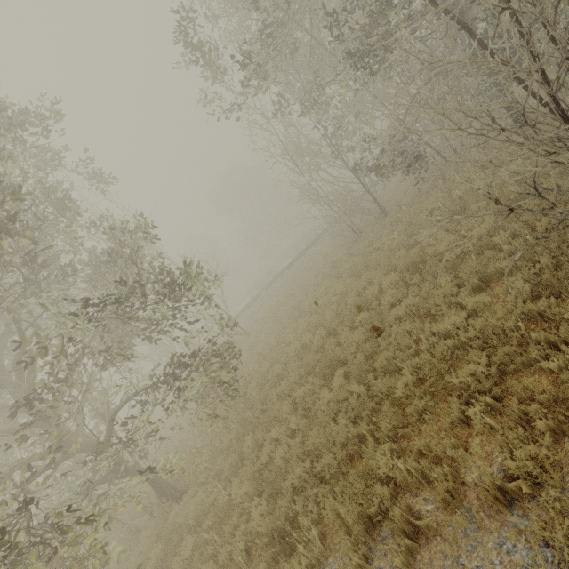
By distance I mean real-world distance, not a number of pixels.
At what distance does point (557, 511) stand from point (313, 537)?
3.56 m

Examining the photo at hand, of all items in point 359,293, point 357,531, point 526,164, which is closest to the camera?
point 357,531

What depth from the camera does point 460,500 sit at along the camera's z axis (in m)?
3.67

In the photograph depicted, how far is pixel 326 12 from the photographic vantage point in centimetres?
754

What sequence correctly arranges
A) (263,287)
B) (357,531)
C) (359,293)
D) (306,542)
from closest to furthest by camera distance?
(357,531) < (306,542) < (359,293) < (263,287)

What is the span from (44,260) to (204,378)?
5.05m

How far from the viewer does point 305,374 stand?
30.8 ft

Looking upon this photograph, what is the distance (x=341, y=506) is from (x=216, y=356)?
19.6 feet

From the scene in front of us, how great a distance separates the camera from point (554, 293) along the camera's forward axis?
4.93 meters

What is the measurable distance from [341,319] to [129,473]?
859cm

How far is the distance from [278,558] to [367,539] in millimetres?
1971

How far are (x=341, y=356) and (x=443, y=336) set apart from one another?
3.15 m

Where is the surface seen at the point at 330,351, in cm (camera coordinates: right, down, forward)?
(148, 217, 918)

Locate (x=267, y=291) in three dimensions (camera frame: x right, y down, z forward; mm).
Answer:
(-1725, 664, 28312)

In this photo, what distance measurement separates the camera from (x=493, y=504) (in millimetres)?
3229

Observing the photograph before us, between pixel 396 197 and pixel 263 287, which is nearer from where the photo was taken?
pixel 396 197

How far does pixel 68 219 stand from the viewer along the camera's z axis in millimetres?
7508

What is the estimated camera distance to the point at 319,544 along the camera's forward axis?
457 centimetres

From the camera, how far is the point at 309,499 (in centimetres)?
546

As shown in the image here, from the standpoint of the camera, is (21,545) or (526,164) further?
(526,164)

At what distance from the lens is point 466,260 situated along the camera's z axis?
788 centimetres

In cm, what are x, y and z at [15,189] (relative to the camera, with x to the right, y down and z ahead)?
(-561, -197, 593)

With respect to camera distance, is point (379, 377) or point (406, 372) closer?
point (406, 372)
